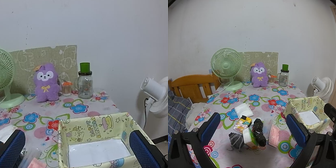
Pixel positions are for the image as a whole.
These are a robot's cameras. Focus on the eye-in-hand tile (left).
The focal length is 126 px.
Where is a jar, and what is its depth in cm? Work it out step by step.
Location: (85, 88)
Opposite edges: (85, 62), (85, 98)
Span in pixels = 98 - 62 = 36 px
Real span ~ 19.0 cm
Depth = focal length * real span / span in pixels = 126 * 19.0 / 36 = 66.5 cm
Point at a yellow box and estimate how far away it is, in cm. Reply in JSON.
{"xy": [98, 147], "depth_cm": 33.7}
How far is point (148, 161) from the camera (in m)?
0.070
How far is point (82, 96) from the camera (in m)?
0.670
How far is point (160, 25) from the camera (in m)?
0.665
